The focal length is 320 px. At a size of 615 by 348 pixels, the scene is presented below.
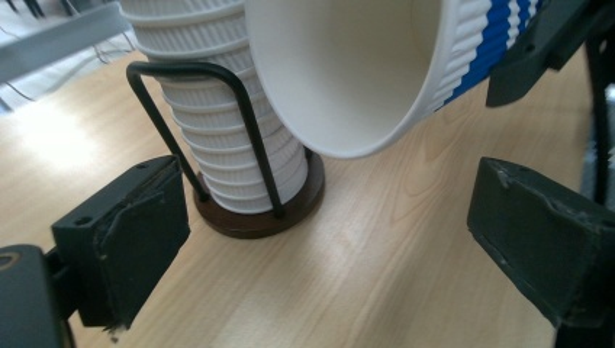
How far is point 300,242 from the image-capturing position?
222 mm

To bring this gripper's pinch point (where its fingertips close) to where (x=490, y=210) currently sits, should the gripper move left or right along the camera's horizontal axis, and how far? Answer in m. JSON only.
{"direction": "right", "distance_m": 0.043}

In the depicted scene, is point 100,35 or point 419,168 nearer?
point 419,168

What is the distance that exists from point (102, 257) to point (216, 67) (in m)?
0.11

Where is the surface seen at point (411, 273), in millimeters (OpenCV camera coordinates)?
(65, 62, 198)

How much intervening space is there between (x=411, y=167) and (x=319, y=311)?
0.455 ft

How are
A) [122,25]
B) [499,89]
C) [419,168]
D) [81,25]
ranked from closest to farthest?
[499,89] < [419,168] < [81,25] < [122,25]

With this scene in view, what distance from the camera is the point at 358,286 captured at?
19.6cm

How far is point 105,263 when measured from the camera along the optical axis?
0.06 metres

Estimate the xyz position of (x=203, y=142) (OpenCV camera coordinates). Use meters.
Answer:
(-0.062, -0.019, 0.187)

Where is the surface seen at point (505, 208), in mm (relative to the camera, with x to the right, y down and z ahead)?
(48, 8, 77)

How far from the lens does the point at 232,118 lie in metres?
0.17

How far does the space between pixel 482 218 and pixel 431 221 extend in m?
0.14

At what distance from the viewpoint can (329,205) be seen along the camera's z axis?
24.3 cm

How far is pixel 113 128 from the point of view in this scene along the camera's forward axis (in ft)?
1.16

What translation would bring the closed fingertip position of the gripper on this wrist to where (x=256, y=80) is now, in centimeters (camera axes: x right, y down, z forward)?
(-3.2, -4.5, 5.8)

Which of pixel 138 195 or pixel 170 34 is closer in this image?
pixel 138 195

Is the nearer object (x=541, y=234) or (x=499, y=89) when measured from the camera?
(x=541, y=234)

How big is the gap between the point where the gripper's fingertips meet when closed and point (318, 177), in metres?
0.14

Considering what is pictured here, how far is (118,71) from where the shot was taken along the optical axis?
458mm

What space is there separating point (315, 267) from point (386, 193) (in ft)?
0.27

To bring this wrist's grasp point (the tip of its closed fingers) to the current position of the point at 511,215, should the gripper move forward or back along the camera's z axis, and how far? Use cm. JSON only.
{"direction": "back", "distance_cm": 3.3}

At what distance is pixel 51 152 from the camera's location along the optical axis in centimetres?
33.3

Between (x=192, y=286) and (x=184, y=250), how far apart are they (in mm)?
31

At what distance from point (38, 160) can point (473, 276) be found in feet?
1.35

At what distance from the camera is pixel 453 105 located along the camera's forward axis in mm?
315

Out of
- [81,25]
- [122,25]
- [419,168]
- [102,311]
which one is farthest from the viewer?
[122,25]
